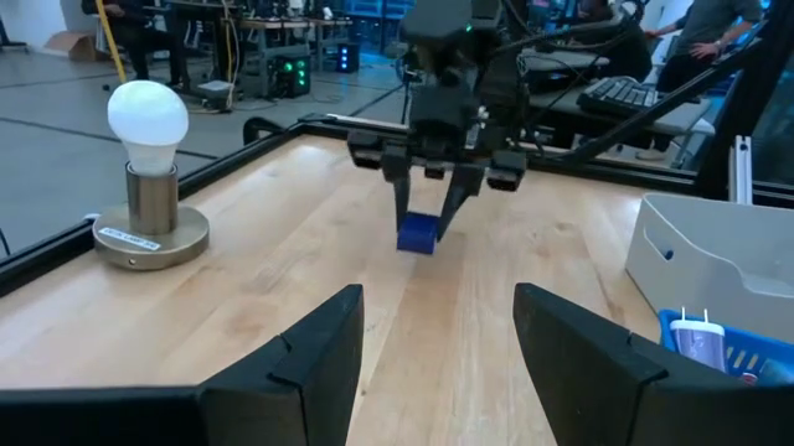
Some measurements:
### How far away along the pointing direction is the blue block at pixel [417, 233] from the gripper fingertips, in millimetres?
About 252 mm, forward only.

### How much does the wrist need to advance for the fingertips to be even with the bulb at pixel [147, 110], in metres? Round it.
0.24 m from the fingertips.

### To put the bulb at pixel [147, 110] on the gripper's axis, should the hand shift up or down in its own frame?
To aim directly at the bulb at pixel [147, 110], the end effector must shift, in its own frame, up.

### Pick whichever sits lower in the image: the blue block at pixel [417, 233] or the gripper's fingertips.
The gripper's fingertips are lower in the image.

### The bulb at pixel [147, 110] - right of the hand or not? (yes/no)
no

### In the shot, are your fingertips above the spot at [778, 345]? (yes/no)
Yes.

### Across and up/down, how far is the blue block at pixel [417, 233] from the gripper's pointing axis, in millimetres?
It's 5 mm right and 77 mm down in the gripper's frame.

